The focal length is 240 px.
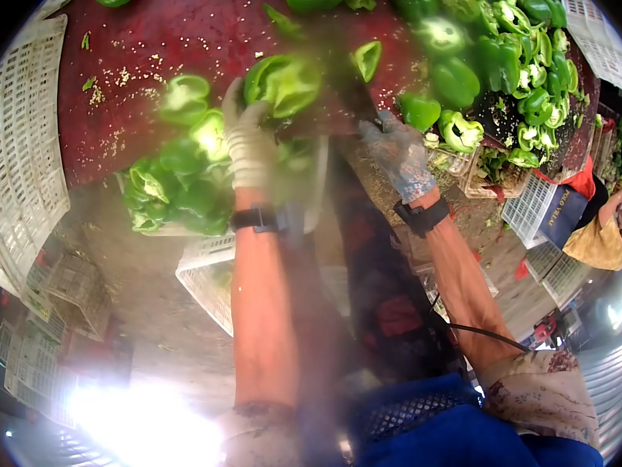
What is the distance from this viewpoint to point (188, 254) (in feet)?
2.298

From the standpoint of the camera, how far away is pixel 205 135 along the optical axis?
327 millimetres

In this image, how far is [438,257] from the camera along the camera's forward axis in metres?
0.275

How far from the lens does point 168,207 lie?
0.446 meters

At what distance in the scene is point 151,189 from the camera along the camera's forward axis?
1.235 ft

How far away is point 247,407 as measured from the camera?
6.58 inches

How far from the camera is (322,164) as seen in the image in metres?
0.476

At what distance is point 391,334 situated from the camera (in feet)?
1.127
